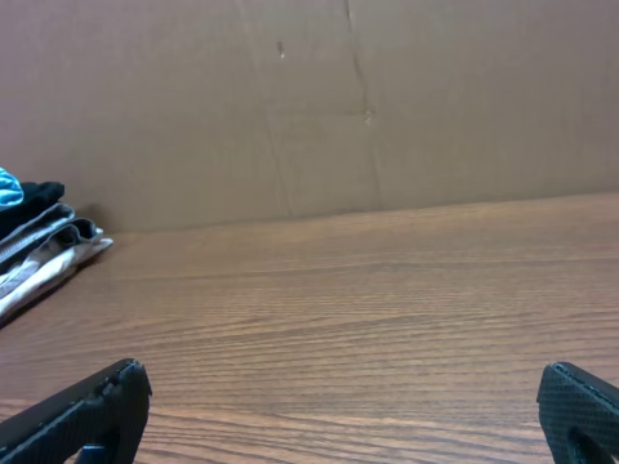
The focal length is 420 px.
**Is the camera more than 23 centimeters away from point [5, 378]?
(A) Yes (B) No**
A

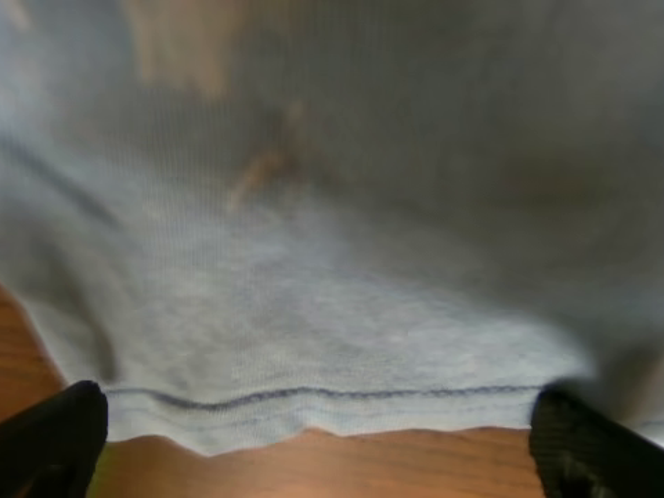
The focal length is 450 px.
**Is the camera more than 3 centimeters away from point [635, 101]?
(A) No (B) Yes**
B

